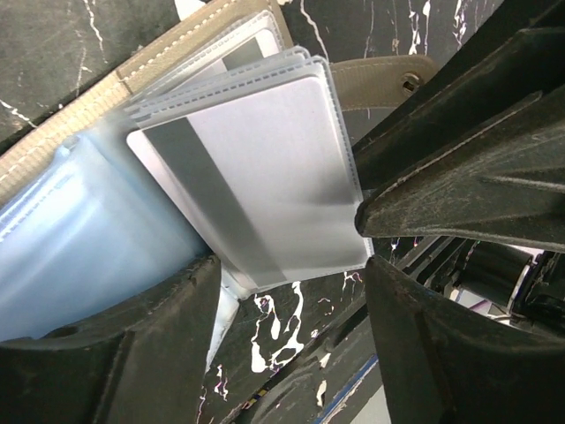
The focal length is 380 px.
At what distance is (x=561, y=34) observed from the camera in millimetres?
96

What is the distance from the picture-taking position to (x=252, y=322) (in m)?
0.19

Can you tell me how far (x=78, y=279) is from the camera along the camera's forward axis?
106 millimetres

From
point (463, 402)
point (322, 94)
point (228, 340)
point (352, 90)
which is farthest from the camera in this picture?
point (228, 340)

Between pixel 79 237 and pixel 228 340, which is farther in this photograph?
pixel 228 340

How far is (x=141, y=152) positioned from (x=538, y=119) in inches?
4.03

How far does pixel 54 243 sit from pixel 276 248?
69 mm

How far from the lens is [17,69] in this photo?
0.09m

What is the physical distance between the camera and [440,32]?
21.9cm

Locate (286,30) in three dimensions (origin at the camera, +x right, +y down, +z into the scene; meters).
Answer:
(0.002, -0.067, 0.141)

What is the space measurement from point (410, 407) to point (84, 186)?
10.1 centimetres

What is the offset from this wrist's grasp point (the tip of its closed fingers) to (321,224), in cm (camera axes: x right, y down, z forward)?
(1.0, -1.5, -2.3)

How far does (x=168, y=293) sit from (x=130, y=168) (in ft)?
0.13

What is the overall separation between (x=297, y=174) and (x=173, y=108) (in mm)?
38

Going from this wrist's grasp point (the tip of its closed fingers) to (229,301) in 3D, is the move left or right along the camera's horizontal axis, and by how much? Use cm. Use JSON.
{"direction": "left", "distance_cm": 2.7}

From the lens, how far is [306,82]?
90 mm

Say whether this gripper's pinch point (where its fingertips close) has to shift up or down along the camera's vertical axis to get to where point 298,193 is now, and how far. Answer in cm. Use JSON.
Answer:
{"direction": "up", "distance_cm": 2.5}

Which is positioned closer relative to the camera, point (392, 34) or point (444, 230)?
point (444, 230)

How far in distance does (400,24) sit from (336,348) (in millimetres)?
216

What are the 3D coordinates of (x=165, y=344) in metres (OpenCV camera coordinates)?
(-0.028, 0.032, 0.092)

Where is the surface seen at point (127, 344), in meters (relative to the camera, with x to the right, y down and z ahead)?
(-0.029, 0.025, 0.072)

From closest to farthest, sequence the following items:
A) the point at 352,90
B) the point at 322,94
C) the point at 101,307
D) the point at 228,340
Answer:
1. the point at 322,94
2. the point at 101,307
3. the point at 352,90
4. the point at 228,340

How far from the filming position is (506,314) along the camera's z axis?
1.187 feet

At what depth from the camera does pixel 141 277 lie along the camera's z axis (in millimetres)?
123

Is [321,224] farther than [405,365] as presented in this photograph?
Yes

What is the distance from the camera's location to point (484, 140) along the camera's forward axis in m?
0.09

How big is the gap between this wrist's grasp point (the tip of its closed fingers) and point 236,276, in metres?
0.02
